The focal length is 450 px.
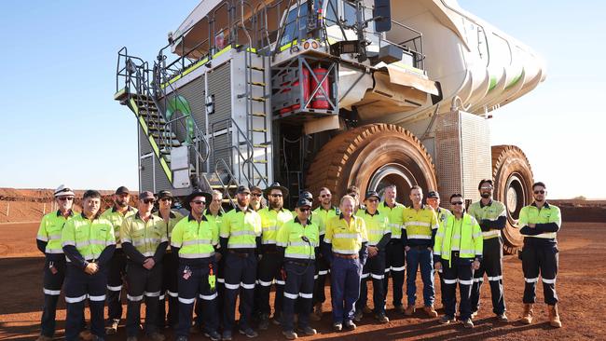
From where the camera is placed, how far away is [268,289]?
17.5 feet

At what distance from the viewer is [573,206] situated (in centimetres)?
2792

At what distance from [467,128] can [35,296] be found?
834 cm

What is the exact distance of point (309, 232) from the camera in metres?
5.11

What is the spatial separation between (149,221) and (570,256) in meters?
9.85

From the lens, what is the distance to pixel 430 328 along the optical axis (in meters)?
5.14

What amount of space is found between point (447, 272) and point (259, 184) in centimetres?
297

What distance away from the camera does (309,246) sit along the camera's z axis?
16.6 feet

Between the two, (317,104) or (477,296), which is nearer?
(477,296)

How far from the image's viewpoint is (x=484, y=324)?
5.25 m

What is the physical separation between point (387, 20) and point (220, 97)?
9.28ft

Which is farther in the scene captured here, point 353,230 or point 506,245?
point 506,245

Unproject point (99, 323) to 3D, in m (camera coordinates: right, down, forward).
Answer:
(-2.09, 1.57, 4.66)

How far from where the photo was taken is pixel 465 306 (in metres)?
5.19

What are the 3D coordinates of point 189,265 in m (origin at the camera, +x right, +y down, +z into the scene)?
(-1.17, 0.98, 4.68)

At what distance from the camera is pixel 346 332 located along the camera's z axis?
16.6ft

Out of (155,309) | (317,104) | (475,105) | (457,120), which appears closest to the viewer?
(155,309)

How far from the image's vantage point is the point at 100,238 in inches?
184

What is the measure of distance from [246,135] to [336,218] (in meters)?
2.32

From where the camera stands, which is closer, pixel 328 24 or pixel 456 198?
pixel 456 198

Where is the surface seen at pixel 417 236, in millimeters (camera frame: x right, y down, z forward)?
(1478, 851, 5875)

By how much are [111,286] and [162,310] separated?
0.69 m

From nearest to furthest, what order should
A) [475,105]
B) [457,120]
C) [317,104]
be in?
[317,104] < [457,120] < [475,105]
